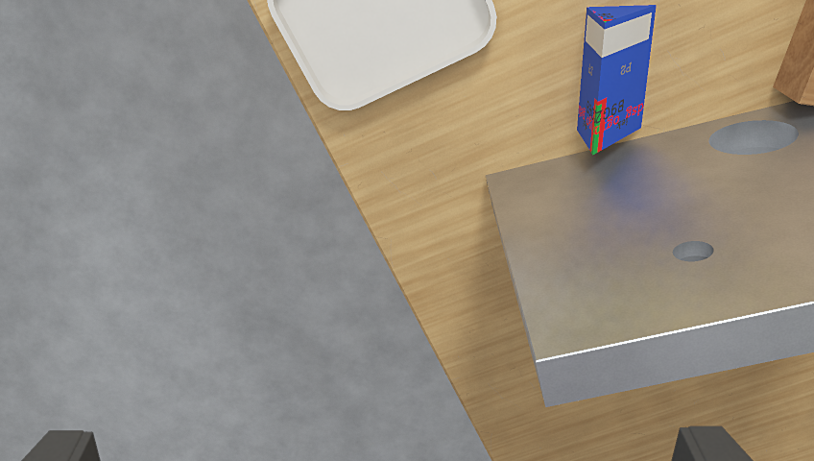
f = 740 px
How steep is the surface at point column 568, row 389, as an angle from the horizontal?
about 0°
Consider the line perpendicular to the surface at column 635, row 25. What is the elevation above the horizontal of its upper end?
about 44°
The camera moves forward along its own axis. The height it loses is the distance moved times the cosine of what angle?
about 27°
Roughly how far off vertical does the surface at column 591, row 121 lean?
about 2°
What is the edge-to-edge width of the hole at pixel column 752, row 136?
about 4 centimetres
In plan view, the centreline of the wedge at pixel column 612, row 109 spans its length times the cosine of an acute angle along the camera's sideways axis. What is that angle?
about 88°
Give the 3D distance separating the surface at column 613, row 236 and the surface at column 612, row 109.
about 9 centimetres
